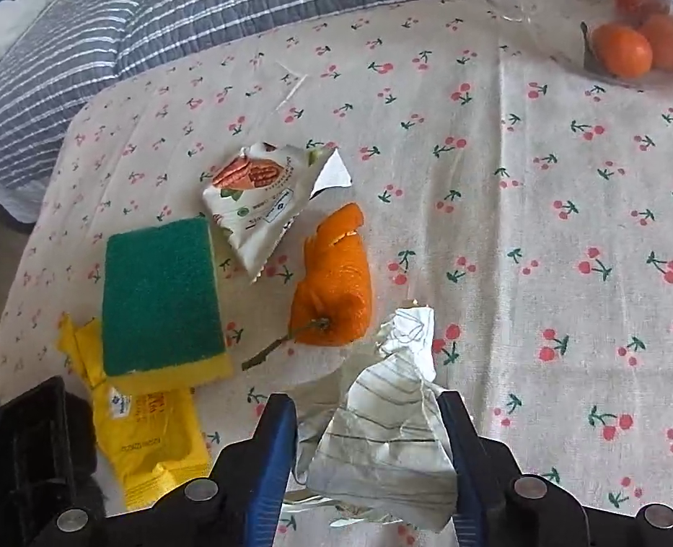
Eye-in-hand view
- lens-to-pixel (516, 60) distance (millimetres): 239
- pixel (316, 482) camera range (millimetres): 103
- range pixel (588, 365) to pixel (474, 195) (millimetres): 97
